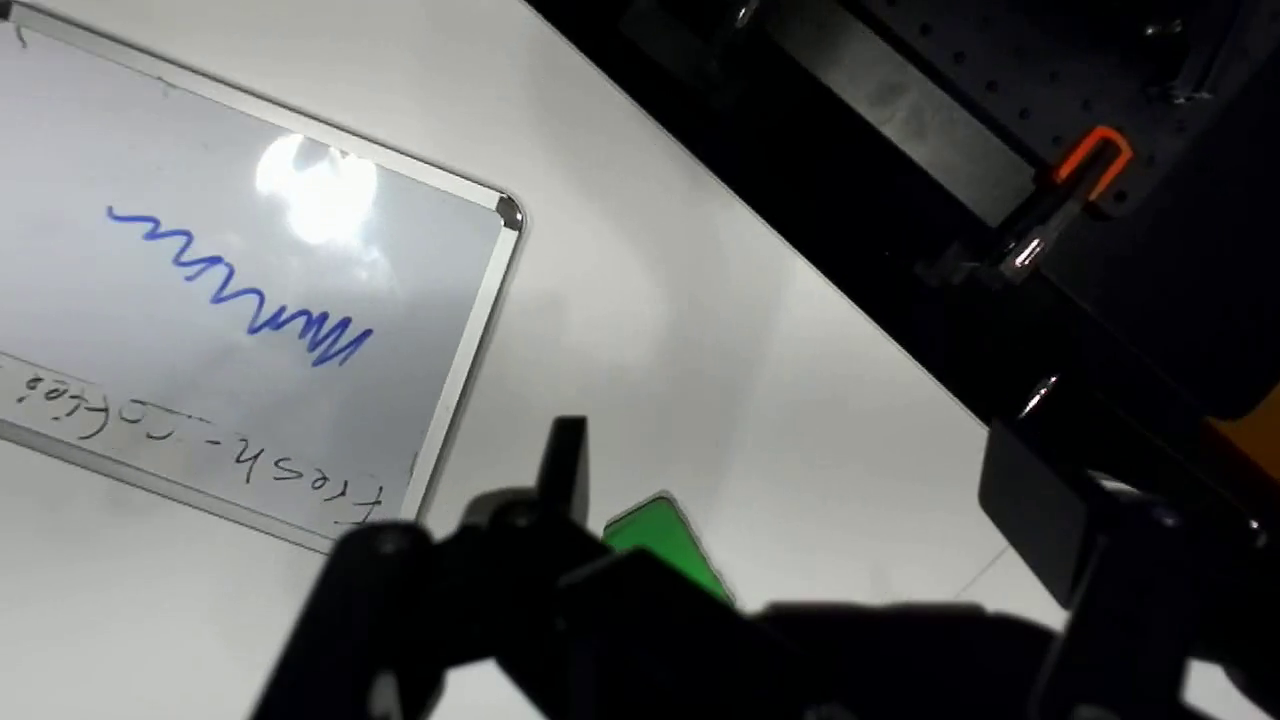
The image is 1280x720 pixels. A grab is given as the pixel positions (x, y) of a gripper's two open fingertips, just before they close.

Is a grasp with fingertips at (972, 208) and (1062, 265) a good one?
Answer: Yes

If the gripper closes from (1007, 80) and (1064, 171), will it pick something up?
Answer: No

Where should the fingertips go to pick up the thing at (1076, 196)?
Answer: [[1021, 153], [1073, 243]]

